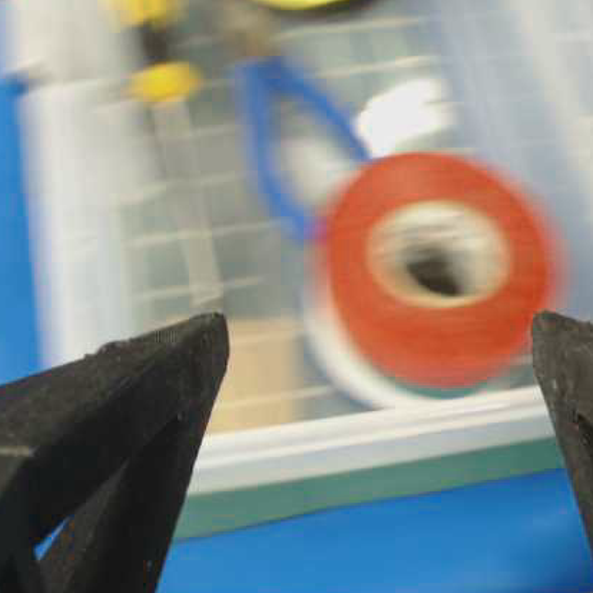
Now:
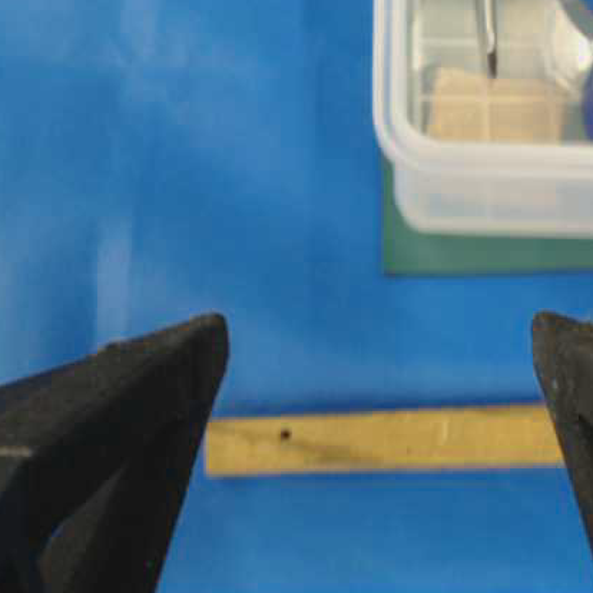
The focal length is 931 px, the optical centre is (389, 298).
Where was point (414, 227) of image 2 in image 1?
hidden
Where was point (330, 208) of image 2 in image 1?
hidden
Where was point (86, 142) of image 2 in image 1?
out of view
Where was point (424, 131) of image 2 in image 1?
hidden
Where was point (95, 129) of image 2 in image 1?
out of view
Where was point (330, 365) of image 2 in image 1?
out of view
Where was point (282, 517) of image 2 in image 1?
out of view
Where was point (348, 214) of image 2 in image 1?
hidden
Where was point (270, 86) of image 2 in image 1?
[1, 374]
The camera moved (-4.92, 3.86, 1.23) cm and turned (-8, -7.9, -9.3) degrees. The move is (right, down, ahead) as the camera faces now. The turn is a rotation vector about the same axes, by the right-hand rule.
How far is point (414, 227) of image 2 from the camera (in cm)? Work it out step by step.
Match in image 1: hidden, so can't triangulate
Estimated depth ~ 32.2 cm
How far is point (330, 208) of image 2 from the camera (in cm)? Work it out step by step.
Match in image 1: hidden, so can't triangulate
Estimated depth ~ 33.3 cm
